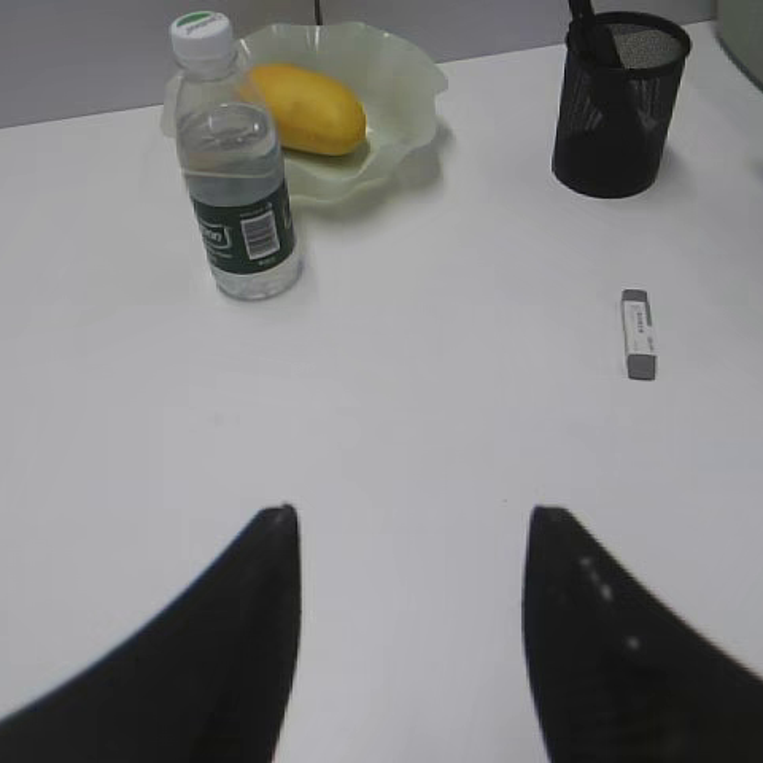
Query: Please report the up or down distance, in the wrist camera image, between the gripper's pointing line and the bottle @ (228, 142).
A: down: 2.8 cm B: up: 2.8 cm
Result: B
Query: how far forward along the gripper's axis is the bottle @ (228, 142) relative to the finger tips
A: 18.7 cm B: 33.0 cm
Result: B
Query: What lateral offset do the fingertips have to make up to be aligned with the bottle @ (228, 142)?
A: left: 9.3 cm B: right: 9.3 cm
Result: A
